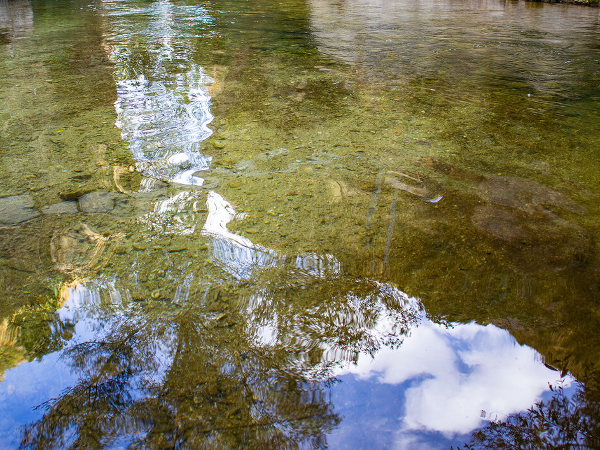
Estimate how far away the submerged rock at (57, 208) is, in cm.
202.5
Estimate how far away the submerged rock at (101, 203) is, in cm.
207.8
